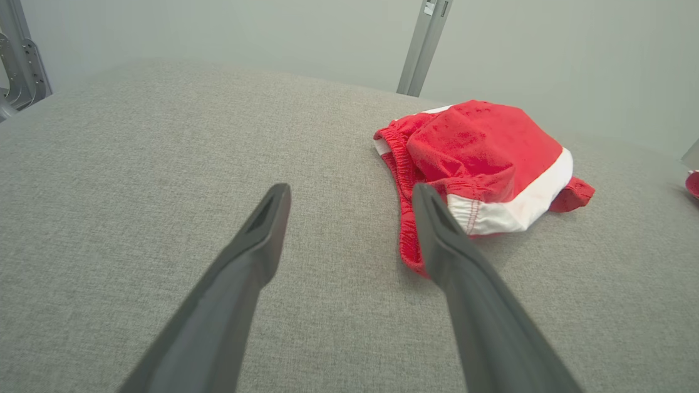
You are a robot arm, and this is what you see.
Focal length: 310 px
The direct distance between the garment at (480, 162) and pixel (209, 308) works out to 8.4 inches.
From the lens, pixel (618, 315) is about 9.4 inches away.
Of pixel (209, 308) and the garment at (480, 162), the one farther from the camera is the garment at (480, 162).
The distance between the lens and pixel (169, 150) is 10.7 inches.
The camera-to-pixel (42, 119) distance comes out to 11.2 inches.
